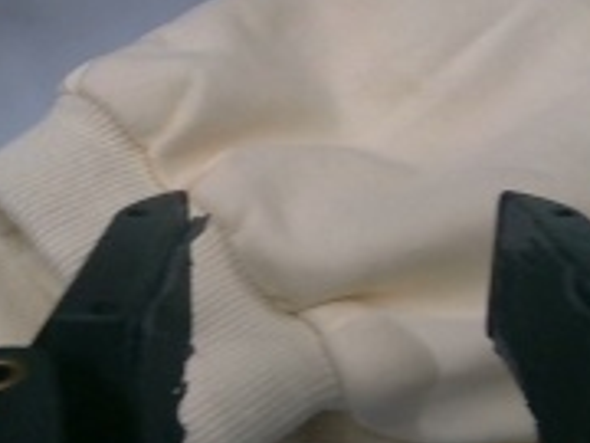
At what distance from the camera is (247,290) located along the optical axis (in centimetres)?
13.5

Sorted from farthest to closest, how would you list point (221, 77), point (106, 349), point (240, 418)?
point (221, 77)
point (240, 418)
point (106, 349)

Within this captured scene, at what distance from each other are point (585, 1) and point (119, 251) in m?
0.14

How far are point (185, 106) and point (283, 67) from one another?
0.090 ft

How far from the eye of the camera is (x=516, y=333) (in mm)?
86

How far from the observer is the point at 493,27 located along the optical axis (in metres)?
0.17

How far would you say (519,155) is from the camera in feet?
0.47

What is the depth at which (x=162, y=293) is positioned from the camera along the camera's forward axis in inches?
3.08

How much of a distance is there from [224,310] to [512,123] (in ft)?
0.25

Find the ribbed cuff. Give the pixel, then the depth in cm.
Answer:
[247, 349], 12.7 cm

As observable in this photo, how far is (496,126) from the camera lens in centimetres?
15.7

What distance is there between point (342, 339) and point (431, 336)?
0.02 metres

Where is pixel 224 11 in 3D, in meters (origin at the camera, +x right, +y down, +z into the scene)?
(-0.017, -0.050, 0.167)

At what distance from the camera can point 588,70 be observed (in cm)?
16.3

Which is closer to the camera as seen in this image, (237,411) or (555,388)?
(555,388)

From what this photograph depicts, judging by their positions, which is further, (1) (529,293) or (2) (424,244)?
(2) (424,244)

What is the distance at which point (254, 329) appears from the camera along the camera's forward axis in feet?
0.43

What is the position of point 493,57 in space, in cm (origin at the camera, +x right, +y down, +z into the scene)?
(4.6, -3.8, 16.6)
